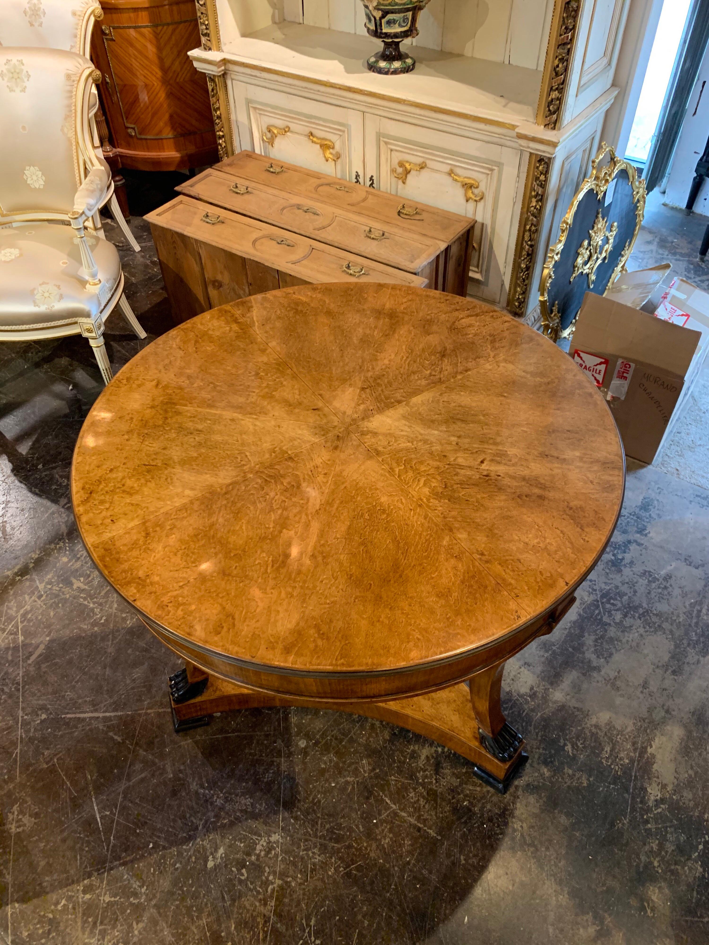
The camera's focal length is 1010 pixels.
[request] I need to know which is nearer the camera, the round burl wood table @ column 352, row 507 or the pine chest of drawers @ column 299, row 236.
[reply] Looks like the round burl wood table.
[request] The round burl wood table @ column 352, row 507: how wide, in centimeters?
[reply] I'd estimate 121.1 cm.
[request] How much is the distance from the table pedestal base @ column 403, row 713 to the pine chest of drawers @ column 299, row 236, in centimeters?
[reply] That's roughly 167.7 cm.
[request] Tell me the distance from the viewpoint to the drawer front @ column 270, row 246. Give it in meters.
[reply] 3.374 m, roughly.
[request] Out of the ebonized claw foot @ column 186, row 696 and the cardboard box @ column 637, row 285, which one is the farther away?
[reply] The cardboard box is further away.
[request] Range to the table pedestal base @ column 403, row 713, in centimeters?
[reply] Close to 259.1 cm.
